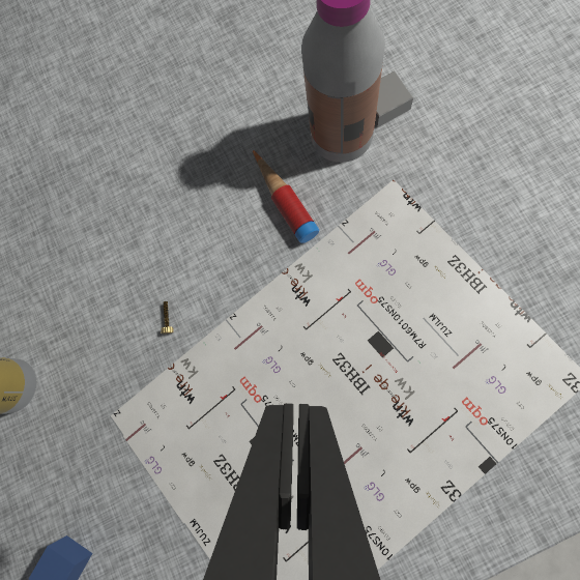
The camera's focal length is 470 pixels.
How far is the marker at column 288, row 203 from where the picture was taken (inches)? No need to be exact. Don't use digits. Fifteen inches
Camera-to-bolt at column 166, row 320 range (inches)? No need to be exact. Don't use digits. Fifteen inches
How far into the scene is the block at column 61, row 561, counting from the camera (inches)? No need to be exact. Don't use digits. Thirteen inches
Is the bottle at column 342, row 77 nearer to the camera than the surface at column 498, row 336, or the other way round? The bottle at column 342, row 77
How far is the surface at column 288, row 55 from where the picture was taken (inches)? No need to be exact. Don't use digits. Seventeen inches
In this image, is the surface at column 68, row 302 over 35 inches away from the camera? No
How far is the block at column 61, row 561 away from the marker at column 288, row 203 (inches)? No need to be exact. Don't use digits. Twelve inches
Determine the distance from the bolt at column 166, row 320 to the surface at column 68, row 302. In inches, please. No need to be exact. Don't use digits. Four inches
